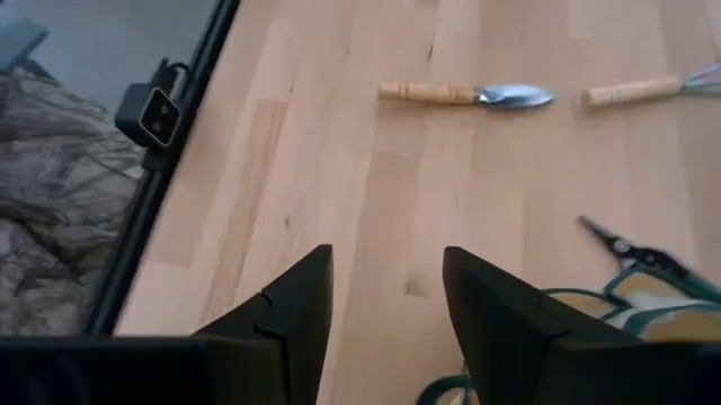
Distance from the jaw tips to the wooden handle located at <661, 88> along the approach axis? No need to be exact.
about 11 in
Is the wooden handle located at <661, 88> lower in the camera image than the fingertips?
no
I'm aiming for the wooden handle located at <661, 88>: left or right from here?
right
